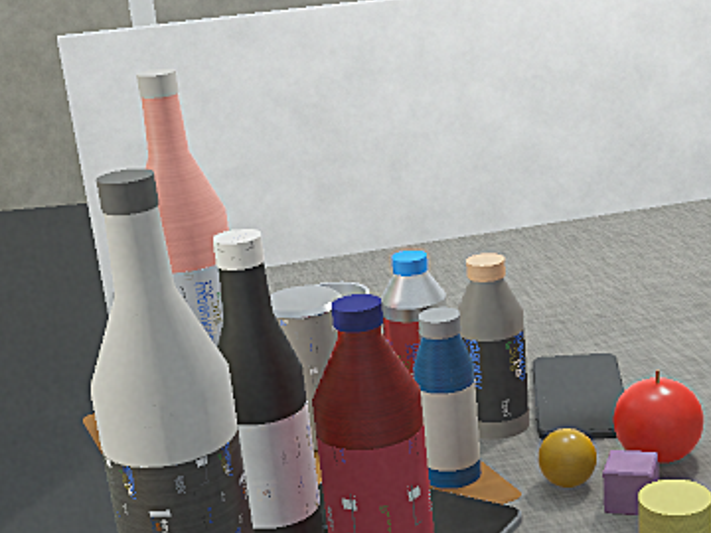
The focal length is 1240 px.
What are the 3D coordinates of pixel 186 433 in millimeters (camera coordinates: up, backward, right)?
(-89, -666, -90)

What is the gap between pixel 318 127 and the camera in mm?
1427

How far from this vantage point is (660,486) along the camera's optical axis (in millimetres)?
790

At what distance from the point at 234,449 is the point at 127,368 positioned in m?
0.079

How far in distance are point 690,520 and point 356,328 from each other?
24.2 cm

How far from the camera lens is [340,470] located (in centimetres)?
73.9

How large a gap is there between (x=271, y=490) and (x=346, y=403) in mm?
111

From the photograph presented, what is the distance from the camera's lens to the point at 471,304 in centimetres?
96.0

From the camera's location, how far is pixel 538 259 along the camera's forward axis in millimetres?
1391

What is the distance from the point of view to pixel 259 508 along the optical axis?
2.644 ft

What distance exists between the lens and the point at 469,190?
58.42 inches

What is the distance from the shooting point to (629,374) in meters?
1.074

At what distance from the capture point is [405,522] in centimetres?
74.8

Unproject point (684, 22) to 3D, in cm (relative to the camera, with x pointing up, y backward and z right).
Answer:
(29.0, -147.3, 39.1)

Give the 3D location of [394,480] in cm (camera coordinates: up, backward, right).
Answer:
(-12.8, -73.7, 2.3)
